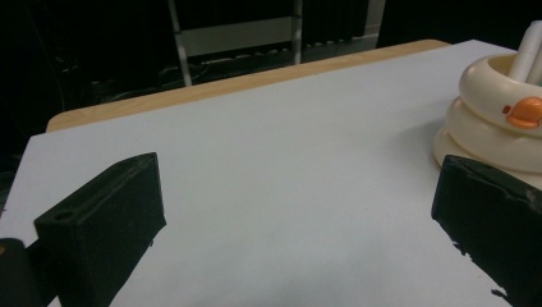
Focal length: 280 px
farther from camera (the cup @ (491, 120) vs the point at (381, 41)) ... point at (381, 41)
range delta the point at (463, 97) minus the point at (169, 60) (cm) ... -162.3
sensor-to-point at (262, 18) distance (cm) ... 179.3
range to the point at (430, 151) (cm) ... 29.4
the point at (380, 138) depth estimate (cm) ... 31.4
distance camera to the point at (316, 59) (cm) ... 218.2
